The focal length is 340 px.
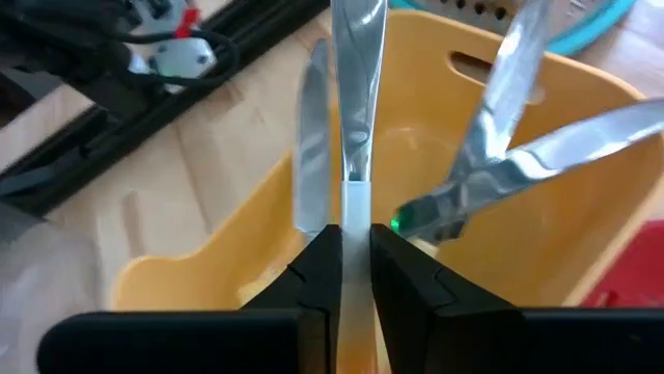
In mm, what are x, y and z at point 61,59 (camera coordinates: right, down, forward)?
(-199, -93, 246)

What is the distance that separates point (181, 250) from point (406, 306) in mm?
219

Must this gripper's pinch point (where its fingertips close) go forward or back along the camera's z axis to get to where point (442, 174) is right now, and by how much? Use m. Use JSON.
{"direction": "forward", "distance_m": 0.089}

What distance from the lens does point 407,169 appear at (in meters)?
0.21

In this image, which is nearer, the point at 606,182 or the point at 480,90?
the point at 606,182

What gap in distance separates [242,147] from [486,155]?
0.20 m

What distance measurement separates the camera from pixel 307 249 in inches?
3.36

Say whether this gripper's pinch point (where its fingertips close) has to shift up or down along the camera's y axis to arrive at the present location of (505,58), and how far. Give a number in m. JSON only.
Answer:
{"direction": "up", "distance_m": 0.061}

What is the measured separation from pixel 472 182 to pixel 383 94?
0.10 meters

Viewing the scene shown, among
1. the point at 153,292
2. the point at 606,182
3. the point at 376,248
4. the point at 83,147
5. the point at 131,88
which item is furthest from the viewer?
the point at 83,147

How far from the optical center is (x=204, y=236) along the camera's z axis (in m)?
0.25

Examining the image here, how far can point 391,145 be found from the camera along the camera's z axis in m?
0.21

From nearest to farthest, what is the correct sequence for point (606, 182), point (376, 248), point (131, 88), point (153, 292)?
point (376, 248) < point (606, 182) < point (153, 292) < point (131, 88)

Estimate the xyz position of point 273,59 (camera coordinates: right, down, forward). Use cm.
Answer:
(-5.2, -11.3, 30.0)

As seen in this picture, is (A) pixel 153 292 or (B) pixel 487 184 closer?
(B) pixel 487 184

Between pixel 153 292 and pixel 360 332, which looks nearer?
pixel 360 332

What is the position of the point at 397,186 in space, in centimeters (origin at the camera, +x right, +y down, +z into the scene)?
(4.0, 0.0, 20.4)

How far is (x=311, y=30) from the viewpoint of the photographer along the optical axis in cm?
29.8

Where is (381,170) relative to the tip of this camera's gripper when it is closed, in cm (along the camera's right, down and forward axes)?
(2.1, -2.8, 10.2)

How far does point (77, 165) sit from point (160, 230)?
12.3 centimetres

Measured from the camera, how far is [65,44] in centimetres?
23.8

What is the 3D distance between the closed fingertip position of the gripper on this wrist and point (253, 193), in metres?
0.09

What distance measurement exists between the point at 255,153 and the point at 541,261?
7.85 inches

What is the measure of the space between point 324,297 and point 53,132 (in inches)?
17.74

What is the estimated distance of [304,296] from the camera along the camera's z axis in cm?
6.3

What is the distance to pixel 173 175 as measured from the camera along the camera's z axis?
286mm

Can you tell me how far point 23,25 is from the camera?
222 millimetres
